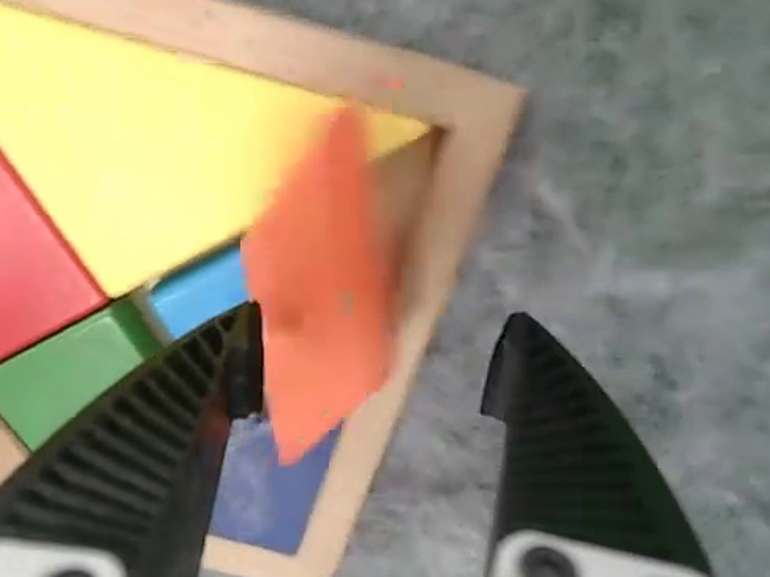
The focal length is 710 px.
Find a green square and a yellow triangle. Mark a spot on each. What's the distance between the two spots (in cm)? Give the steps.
Green square: pixel (38, 389), depth ~ 14.5 cm
Yellow triangle: pixel (150, 150), depth ~ 12.9 cm
Offset in the image plane ~ 5.4 cm
Depth offset = 14.5 - 12.9 = 1.6 cm
Total distance = sqrt(offset in the image plane**2 + depth offset**2) = sqrt(5.4**2 + 1.6**2) = 5.6 cm
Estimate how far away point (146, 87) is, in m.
0.13
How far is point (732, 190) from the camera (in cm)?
13.5
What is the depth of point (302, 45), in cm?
12.1
